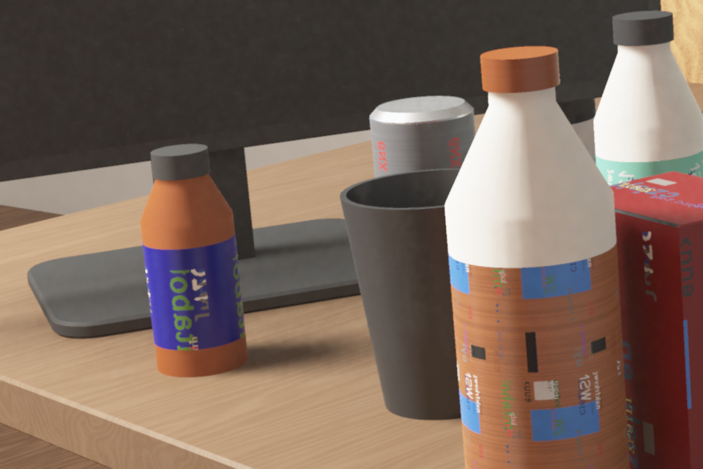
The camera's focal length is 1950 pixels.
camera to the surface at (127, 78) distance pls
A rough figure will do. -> 117 centimetres
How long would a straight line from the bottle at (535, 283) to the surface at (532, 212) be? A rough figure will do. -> 3 centimetres
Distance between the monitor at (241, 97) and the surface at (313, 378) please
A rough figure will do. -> 25 centimetres
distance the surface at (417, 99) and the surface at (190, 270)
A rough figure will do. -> 15 centimetres
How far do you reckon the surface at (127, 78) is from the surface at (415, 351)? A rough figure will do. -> 34 centimetres
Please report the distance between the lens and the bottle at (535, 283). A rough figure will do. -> 75 centimetres
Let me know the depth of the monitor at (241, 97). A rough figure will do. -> 119 centimetres
